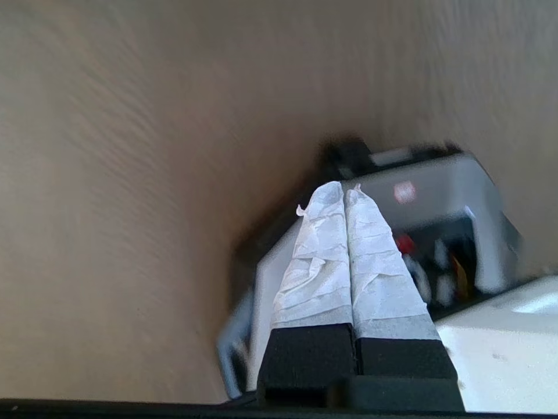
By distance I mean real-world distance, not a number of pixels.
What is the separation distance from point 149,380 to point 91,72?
577mm

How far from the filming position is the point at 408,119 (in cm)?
79.4

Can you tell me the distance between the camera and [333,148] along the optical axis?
0.733 meters

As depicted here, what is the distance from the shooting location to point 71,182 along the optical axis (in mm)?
627

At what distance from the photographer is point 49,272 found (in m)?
0.653

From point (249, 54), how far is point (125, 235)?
1.251 feet

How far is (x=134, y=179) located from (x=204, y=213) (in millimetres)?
133

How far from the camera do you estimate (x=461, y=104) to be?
82.8 centimetres

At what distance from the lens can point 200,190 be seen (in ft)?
2.280

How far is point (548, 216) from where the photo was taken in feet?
3.331

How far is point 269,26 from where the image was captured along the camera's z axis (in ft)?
2.138

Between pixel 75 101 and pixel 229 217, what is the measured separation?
31.2 centimetres

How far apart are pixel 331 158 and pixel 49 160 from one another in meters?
0.470

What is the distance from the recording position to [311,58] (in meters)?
0.690

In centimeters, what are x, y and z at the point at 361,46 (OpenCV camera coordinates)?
(16.0, -31.3, 71.4)

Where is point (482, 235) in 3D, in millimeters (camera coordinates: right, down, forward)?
(335, 42, 593)

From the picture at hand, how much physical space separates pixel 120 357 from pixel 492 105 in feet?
3.190

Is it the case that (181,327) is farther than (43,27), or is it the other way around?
(181,327)

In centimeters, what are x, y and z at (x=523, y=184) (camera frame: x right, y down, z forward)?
(65.2, -6.6, 95.3)
